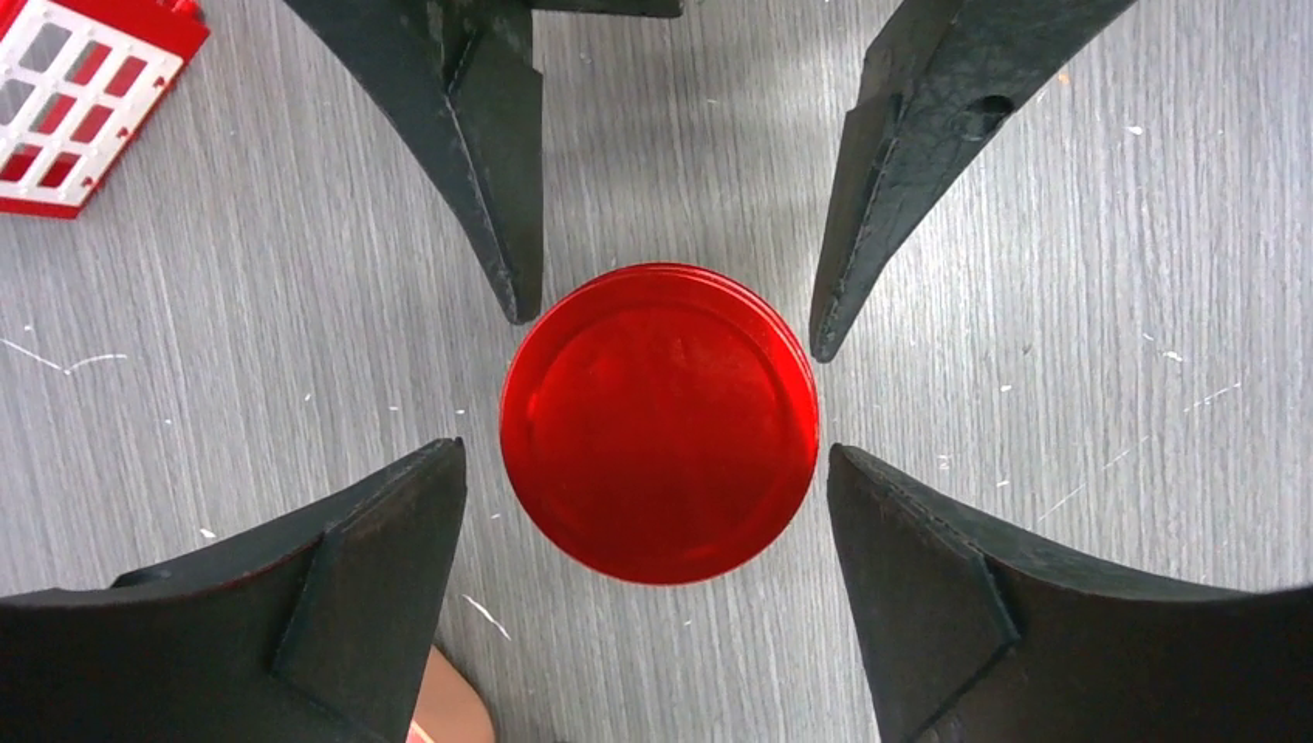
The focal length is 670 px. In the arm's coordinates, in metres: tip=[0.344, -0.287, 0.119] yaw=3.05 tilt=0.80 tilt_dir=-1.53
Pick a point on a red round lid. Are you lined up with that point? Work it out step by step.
Red round lid: pixel (663, 440)
Where the gripper would land if lowered straight down: (645, 455)
Gap right in the image ~ 0.006 m
Gap up in the image ~ 0.008 m
Image right, in the arm's axes = (cos(yaw), sin(yaw)) = (cos(3.05), sin(3.05)) = (-0.996, 0.091)
Image up, in the arm's axes = (-sin(yaw), cos(yaw)) = (-0.091, -0.996)
Move = gap right * image right + gap up * image up = 0.006 * (-0.996, 0.091) + 0.008 * (-0.091, -0.996) = (-0.007, -0.007) m
Goal = tip + move = (0.344, -0.287) + (-0.007, -0.007) = (0.337, -0.294) m
Length of the move = sqrt((-0.007)**2 + (-0.007)**2) = 0.010 m
Lined up (within 0.02 m)? 0.010 < 0.02, so yes
